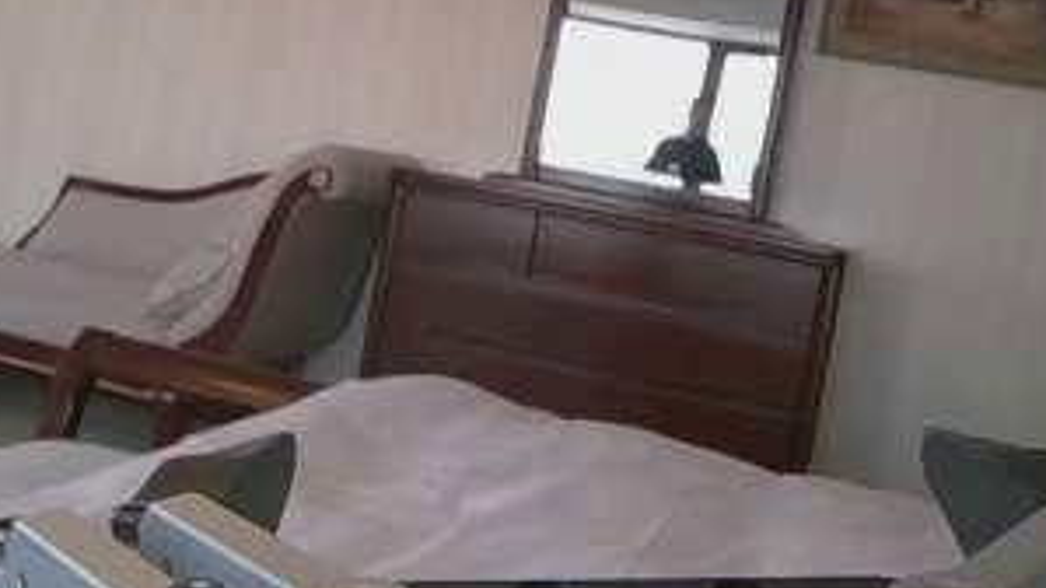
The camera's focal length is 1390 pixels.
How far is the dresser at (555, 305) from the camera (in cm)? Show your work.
Real size: about 111.3 cm
Opposite edges: (380, 272), (827, 357)
Size in pixels = sqrt((827 - 380)^2 + (357 - 272)^2) = 455 px
Depth = focal length * real size / size in pixels = 1390 * 111.3 / 455 = 340.0 cm
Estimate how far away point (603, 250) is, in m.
3.36
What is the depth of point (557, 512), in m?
1.34
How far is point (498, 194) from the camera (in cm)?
342.7
